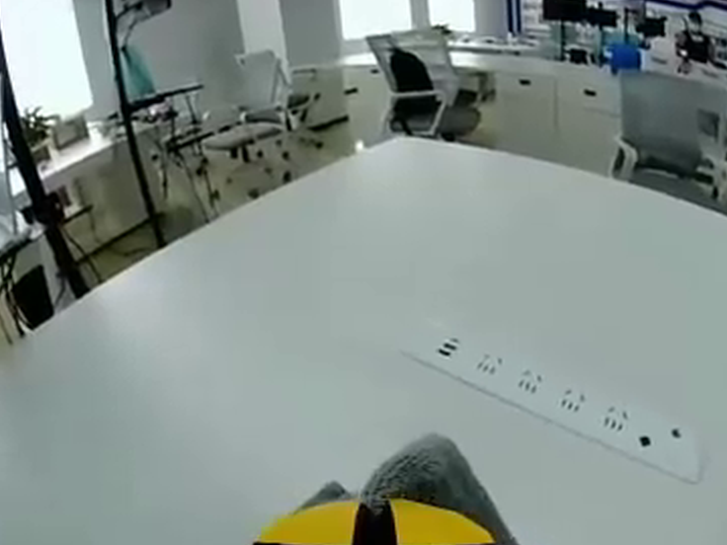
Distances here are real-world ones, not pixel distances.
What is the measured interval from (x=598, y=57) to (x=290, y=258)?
18.493 ft

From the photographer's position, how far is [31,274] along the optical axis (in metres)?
1.728

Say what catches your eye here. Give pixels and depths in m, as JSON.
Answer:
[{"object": "white power strip", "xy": [570, 410], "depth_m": 0.314}]

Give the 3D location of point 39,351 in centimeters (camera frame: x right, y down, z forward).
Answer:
(-44.2, 9.6, 45.3)

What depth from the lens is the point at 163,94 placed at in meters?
1.504

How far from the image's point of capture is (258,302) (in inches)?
19.32

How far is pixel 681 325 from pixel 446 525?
0.437 metres

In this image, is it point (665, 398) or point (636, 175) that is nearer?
point (665, 398)

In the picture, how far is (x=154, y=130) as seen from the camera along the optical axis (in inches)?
76.16

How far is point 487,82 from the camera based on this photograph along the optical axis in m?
2.612

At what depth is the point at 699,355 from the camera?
1.101ft

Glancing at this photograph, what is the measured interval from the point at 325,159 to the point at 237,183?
728 mm

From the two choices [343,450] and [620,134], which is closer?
[343,450]

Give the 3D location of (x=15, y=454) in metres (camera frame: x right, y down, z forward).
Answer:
(-0.370, 0.181, 0.308)

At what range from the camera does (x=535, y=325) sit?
40.8 cm

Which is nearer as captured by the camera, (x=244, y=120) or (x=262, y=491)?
(x=262, y=491)

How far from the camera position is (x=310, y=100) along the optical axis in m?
3.666

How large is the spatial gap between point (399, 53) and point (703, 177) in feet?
5.834
